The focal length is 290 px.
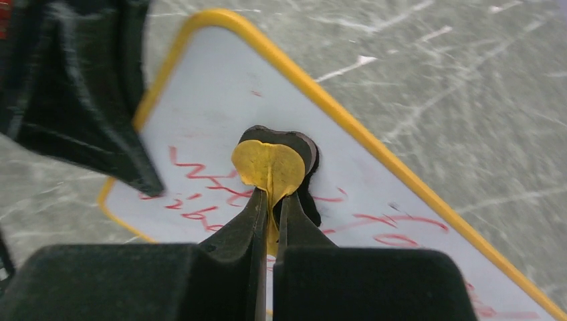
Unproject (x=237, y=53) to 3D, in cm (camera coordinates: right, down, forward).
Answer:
(-2.1, -4.3, 11.9)

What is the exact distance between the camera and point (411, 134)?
0.343 meters

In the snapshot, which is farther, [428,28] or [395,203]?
[428,28]

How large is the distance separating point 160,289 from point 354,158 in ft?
0.397

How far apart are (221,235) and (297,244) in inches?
0.89

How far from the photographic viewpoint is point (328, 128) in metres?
0.133

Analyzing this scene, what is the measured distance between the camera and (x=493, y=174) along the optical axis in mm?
354

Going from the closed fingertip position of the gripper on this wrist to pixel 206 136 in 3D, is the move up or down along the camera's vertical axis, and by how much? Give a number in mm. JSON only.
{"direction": "up", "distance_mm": 31}

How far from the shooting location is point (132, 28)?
132 millimetres

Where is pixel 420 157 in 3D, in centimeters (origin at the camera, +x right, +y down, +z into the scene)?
(15.6, -0.2, 34.3)

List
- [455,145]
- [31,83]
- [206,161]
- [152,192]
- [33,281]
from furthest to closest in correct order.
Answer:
[455,145] > [152,192] > [206,161] > [31,83] > [33,281]

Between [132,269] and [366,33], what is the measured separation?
0.369 m

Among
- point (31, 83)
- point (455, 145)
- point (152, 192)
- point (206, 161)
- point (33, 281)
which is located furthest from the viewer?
point (455, 145)

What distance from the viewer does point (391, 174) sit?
0.469 ft

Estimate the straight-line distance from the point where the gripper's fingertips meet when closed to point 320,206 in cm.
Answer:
3.2

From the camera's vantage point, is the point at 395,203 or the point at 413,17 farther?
the point at 413,17

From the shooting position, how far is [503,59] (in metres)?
0.367

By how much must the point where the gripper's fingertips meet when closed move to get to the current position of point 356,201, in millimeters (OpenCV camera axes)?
(43, 5, 11)

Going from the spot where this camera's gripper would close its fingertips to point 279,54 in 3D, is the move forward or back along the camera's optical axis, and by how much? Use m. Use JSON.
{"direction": "back", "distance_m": 0.029}

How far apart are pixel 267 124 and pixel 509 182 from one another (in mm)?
361

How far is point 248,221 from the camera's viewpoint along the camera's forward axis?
96 millimetres

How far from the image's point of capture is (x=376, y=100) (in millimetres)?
340

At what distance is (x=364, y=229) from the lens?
17.2 cm

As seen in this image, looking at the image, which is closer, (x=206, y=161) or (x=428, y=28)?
(x=206, y=161)

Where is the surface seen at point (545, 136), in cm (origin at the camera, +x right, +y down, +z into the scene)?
(32.9, -2.9, 36.8)

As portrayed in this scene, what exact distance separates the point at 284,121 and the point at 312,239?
0.067 metres

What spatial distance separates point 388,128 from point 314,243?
0.289 metres
